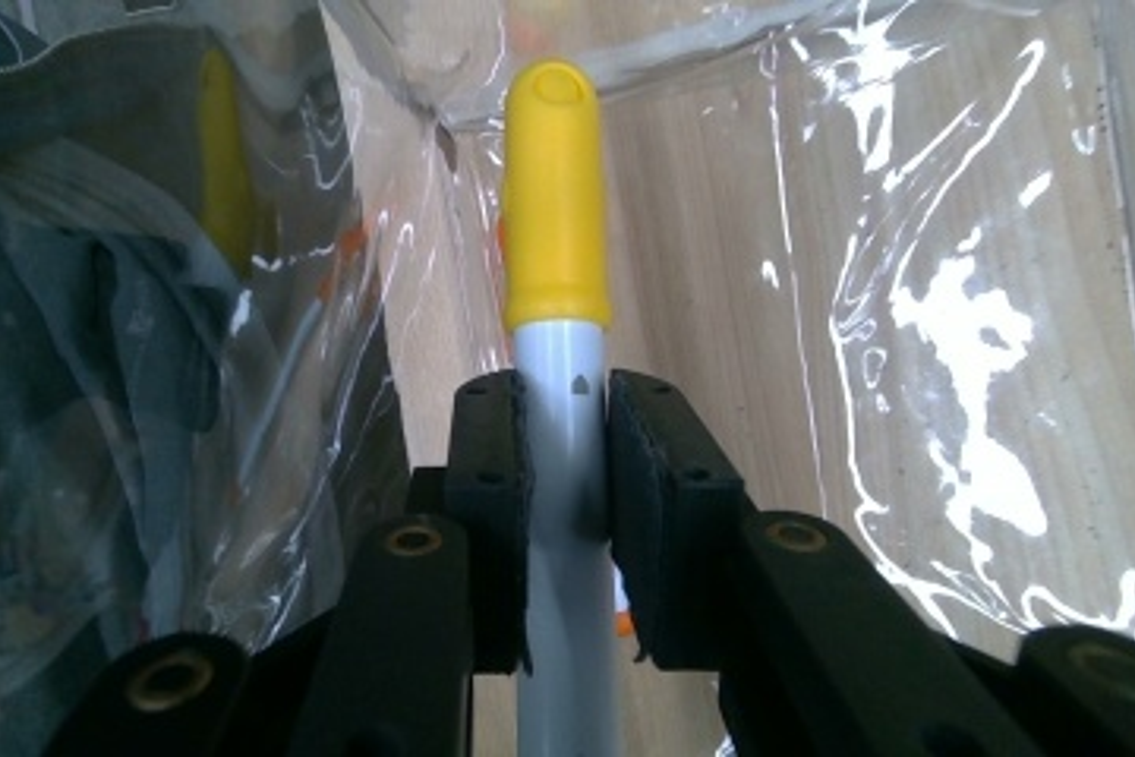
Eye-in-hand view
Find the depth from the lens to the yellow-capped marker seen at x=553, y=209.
12.2 centimetres.
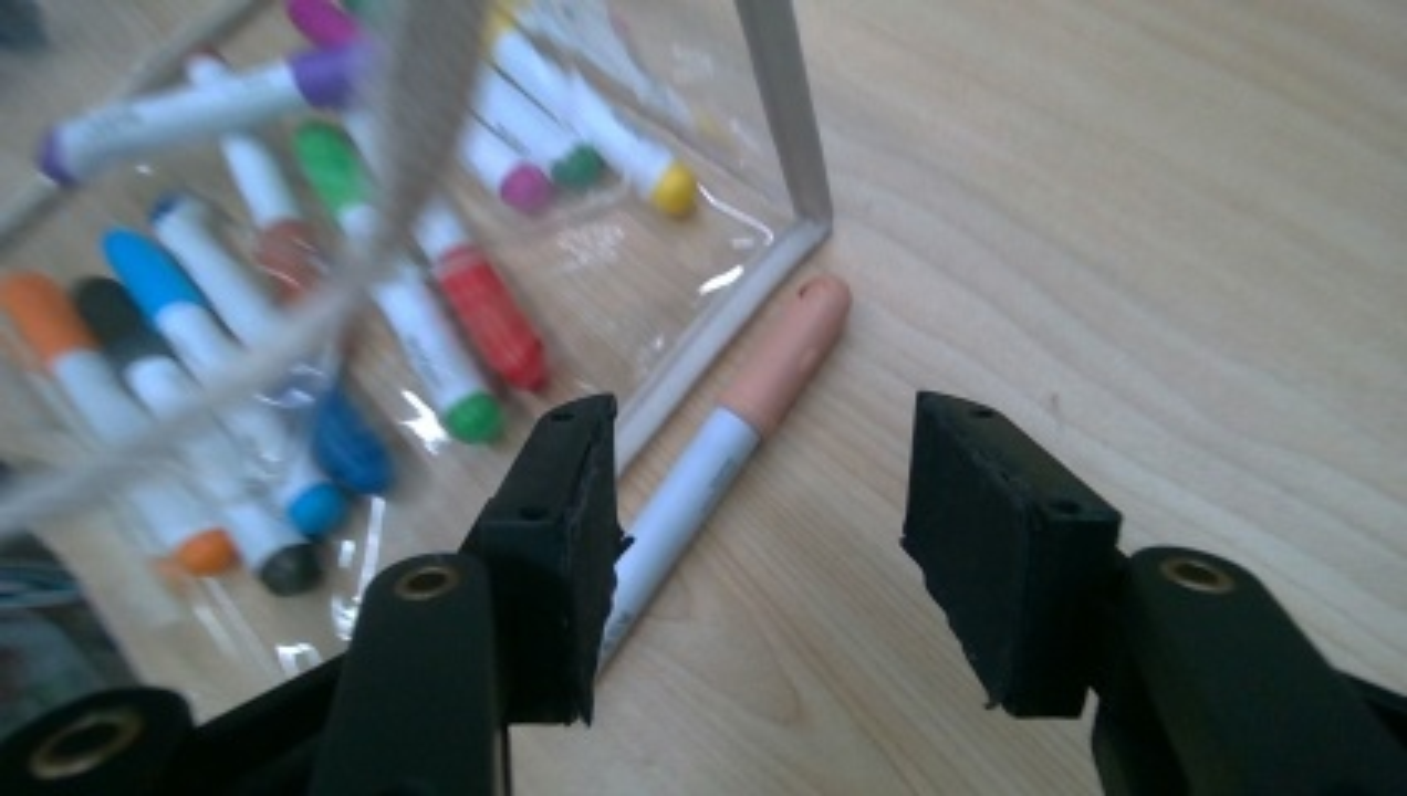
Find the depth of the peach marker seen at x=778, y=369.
18.6 centimetres.
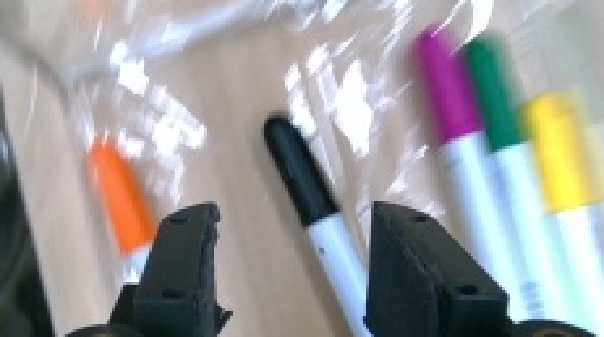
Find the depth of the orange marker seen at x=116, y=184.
22.3 centimetres.
